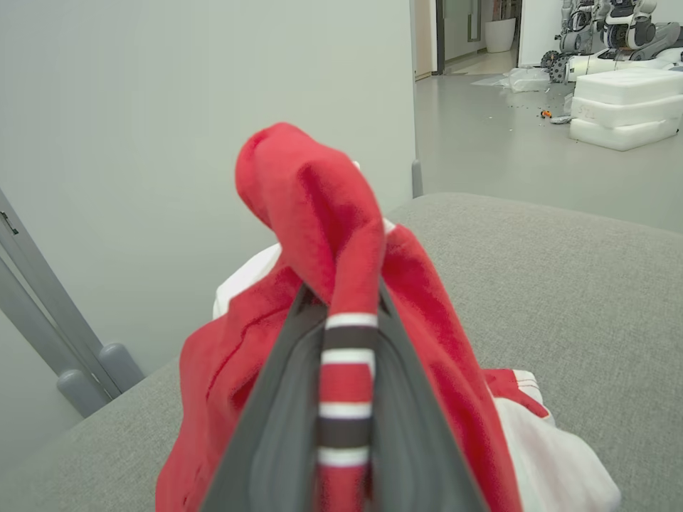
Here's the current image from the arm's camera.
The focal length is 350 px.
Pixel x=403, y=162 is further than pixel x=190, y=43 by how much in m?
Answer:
0.514 m
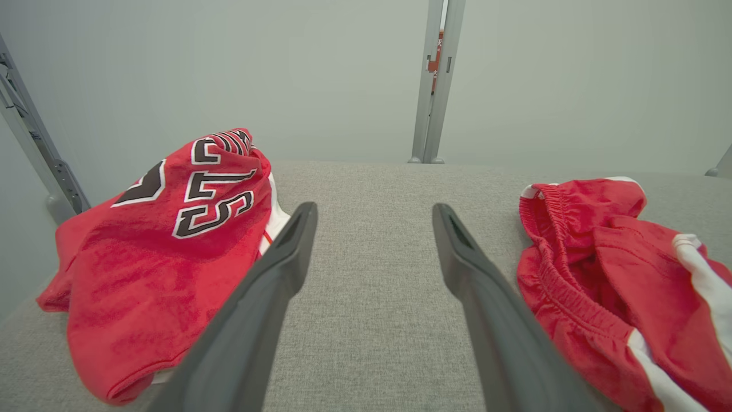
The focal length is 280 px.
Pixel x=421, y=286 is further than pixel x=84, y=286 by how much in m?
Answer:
0.071 m
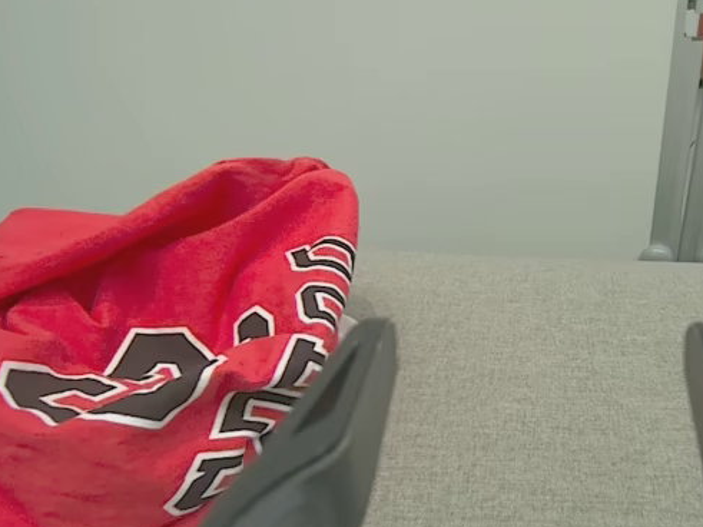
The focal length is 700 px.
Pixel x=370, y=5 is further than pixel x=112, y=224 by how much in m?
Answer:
0.380 m
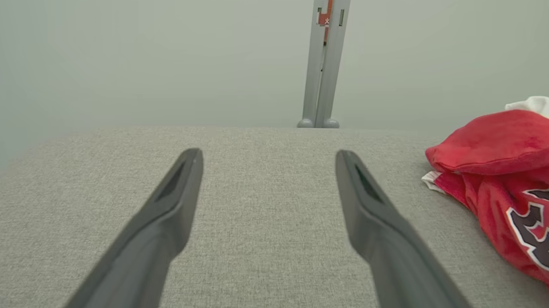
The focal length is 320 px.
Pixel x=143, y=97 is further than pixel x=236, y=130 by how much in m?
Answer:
0.283 m
